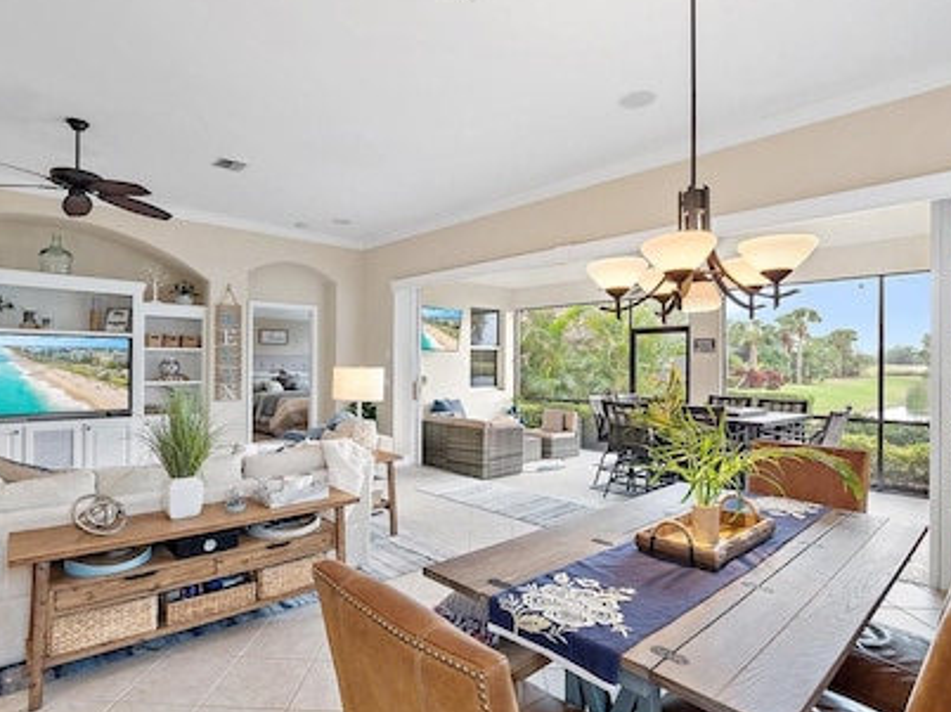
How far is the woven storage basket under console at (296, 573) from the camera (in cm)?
282.4
